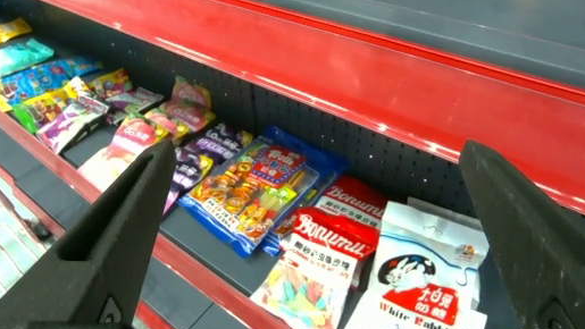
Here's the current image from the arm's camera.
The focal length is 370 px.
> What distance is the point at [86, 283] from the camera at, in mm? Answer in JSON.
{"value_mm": 71}
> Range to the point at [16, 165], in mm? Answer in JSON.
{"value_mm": 1282}
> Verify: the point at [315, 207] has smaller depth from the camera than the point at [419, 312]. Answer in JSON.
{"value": false}
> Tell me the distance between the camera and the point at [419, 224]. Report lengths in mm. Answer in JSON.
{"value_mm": 526}
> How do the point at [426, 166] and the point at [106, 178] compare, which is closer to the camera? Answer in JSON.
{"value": "point at [426, 166]"}
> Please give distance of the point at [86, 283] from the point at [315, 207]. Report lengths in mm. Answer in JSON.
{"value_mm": 524}
